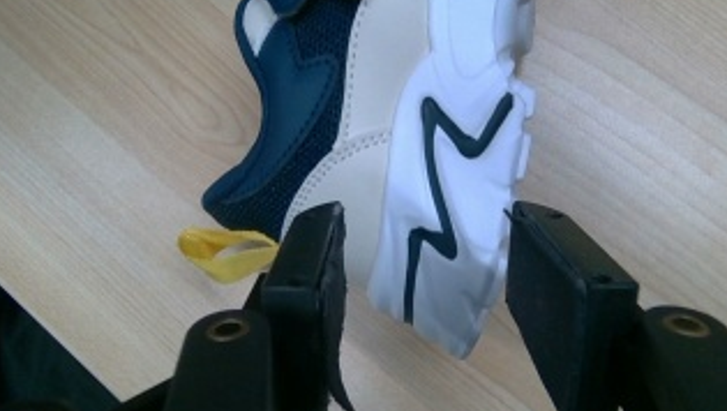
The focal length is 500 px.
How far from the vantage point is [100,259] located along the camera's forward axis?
0.738 feet

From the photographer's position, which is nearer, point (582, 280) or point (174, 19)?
point (582, 280)

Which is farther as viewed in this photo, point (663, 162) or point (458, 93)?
point (663, 162)

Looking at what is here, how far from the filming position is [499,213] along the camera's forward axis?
12.5 cm

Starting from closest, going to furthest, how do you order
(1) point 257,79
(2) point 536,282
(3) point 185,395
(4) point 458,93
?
(3) point 185,395 < (2) point 536,282 < (4) point 458,93 < (1) point 257,79

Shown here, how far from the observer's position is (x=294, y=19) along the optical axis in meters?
0.148

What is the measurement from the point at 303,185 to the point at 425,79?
4.6 centimetres

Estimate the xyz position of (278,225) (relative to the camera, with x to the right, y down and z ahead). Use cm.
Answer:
(-2.7, 0.6, 16.0)

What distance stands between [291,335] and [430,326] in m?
0.078

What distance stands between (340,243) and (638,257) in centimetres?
15.2

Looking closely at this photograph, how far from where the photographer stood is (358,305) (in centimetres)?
20.9

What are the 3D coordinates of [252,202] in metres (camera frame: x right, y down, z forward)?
(-0.034, -0.001, 0.157)

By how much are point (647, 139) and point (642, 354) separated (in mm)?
164

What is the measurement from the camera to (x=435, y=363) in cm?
20.2

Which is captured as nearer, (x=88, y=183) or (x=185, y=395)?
(x=185, y=395)

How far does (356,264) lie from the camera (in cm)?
15.1

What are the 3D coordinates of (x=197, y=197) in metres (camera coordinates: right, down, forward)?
(-0.072, -0.004, 0.222)

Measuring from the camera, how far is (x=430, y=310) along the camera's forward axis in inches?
5.45

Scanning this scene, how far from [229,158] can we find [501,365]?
144mm

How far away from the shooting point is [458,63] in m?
0.134

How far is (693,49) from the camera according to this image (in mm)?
201

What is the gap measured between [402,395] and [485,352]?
0.125ft

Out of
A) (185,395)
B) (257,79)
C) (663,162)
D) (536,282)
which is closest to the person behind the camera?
(185,395)
